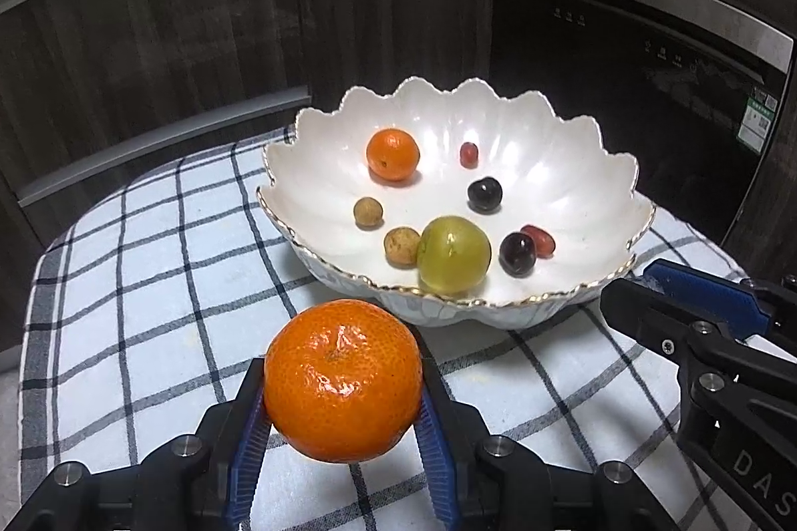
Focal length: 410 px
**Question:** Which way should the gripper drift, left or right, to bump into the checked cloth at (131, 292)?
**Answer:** left

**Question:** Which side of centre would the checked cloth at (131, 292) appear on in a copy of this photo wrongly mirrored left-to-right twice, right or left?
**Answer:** left

